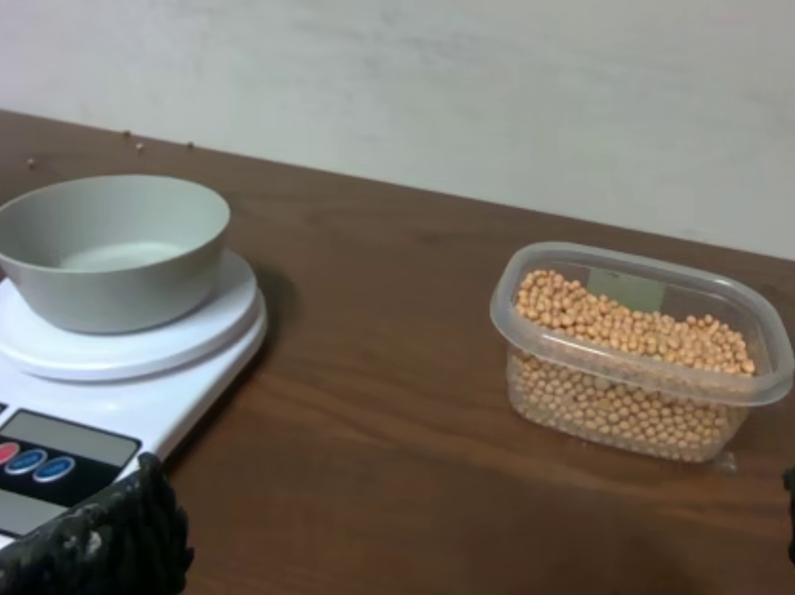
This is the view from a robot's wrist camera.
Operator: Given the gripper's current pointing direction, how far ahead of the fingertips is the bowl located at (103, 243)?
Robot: 11 inches
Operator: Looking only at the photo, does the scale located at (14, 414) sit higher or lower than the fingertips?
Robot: higher
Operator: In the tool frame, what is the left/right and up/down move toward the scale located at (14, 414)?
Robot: left by 9 inches, then down by 4 inches
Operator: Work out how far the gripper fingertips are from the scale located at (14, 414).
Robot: 12 inches
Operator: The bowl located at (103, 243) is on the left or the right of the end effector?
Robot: left
